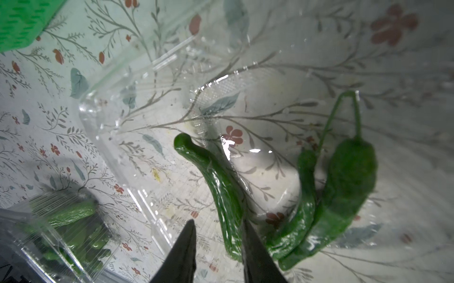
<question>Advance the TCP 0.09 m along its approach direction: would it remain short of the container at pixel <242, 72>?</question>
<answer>no</answer>
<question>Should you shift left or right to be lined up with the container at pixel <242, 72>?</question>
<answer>right</answer>
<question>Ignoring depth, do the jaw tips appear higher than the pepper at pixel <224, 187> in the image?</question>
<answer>no</answer>
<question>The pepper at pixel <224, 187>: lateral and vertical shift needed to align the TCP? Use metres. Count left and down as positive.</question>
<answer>(-0.003, -0.009)</answer>
